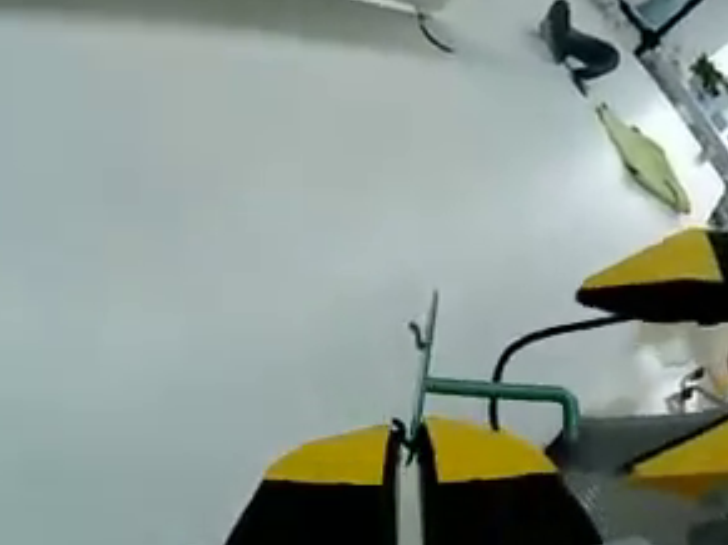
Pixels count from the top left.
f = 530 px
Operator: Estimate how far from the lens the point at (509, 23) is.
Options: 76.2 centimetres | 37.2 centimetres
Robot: 76.2 centimetres
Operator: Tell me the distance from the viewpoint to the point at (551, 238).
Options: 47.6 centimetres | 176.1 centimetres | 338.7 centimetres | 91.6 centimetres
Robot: 47.6 centimetres
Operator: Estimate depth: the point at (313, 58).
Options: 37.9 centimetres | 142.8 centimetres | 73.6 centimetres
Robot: 37.9 centimetres
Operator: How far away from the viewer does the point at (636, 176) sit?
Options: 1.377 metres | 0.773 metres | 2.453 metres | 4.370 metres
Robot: 0.773 metres
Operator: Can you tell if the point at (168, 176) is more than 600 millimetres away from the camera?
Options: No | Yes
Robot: No
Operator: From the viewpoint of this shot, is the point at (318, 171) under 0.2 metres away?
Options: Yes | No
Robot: No
